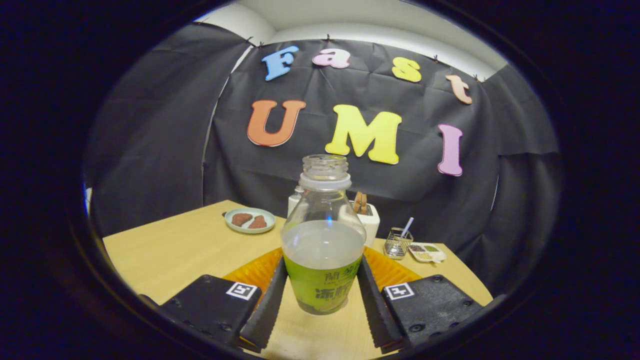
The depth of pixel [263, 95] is 29.8 in.
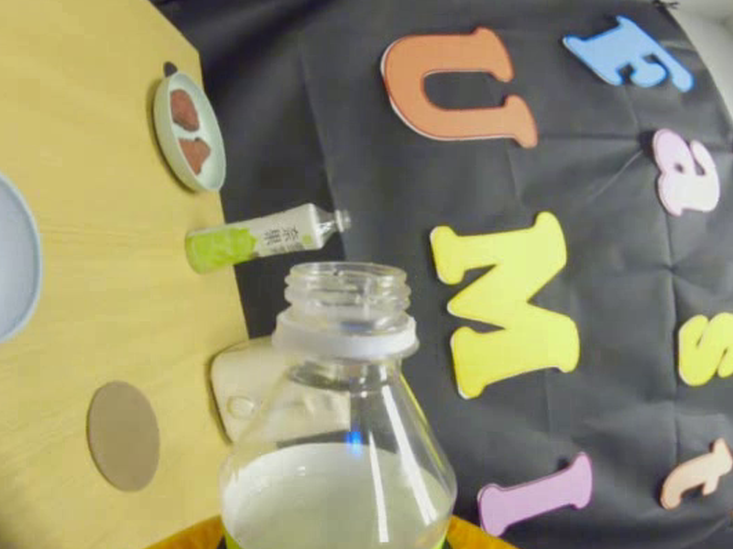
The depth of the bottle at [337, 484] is 3.4 in.
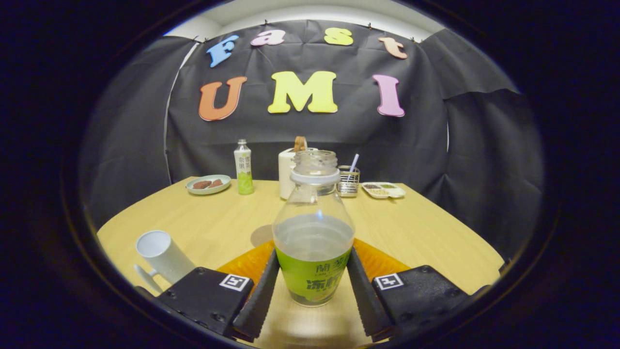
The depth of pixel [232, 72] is 24.1 in.
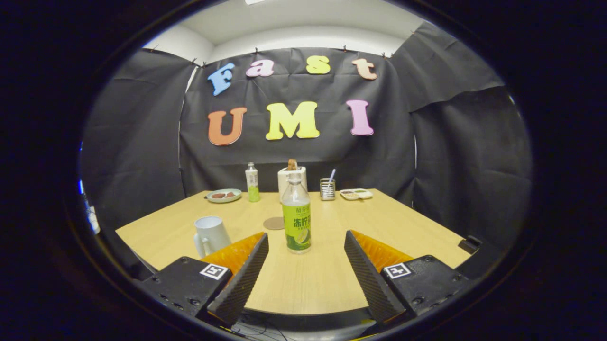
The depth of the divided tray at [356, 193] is 29.4 in.
